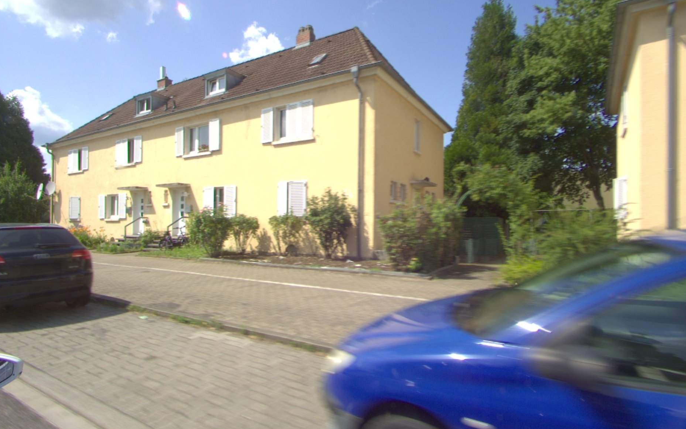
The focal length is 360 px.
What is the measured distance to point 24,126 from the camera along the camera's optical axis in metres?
33.3

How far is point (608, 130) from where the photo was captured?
57.9 ft

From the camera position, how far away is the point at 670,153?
8097mm

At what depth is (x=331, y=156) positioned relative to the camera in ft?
42.2

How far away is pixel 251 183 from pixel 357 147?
199 inches

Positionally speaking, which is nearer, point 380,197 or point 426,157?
point 380,197

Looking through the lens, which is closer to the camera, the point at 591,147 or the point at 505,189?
the point at 505,189

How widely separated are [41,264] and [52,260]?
20cm

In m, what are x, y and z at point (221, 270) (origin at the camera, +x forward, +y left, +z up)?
(10.06, 3.38, -1.51)

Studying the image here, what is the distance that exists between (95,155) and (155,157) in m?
6.12

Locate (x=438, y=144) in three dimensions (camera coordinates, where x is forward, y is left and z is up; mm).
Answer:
(18280, -4821, 3405)

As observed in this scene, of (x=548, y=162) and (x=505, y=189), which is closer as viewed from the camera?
(x=505, y=189)

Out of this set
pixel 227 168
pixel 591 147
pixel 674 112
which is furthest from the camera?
pixel 591 147

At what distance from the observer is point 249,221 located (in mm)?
13534

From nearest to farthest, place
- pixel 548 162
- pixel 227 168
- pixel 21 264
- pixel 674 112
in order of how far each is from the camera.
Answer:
1. pixel 21 264
2. pixel 674 112
3. pixel 227 168
4. pixel 548 162

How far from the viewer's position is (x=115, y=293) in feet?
22.8

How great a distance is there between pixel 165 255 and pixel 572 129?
1872 centimetres

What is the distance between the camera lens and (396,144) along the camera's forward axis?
13591 mm

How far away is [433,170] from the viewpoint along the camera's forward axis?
17565 millimetres

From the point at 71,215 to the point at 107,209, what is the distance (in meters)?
3.81

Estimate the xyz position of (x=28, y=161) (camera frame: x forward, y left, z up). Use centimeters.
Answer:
(3282, 2846, 458)

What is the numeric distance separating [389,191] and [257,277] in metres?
6.10

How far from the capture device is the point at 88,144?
2204 centimetres
